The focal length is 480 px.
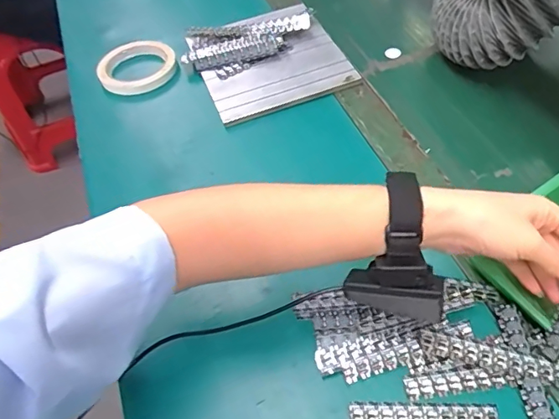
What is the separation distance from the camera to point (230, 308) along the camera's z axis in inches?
17.09

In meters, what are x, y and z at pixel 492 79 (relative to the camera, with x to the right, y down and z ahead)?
(0.267, -0.164, 0.588)

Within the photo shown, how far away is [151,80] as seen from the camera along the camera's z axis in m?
0.638

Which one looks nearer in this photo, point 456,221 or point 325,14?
point 456,221

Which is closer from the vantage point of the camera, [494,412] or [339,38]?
[494,412]

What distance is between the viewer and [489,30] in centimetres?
51.6

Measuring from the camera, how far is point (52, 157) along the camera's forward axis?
5.240ft

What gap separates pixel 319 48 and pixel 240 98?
0.454ft

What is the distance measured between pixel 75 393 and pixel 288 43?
1.684 feet

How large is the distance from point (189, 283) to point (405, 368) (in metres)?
0.181

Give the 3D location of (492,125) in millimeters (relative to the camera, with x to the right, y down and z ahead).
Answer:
(242, -96, 532)

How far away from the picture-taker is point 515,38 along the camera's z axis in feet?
1.658

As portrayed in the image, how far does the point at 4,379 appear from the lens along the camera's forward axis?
23.9cm

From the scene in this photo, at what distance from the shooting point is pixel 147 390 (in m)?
0.391

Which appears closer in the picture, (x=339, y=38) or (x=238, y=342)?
(x=238, y=342)

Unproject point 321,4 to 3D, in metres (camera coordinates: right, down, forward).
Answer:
(0.066, -0.322, 0.756)

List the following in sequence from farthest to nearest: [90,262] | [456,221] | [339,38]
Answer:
[339,38] → [456,221] → [90,262]

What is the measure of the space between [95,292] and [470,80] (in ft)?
1.662

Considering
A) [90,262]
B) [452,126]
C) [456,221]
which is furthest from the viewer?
[452,126]

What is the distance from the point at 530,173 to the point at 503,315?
180mm

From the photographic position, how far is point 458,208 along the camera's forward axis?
32.2cm

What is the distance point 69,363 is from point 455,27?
1.699ft

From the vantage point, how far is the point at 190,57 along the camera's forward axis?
0.646 meters
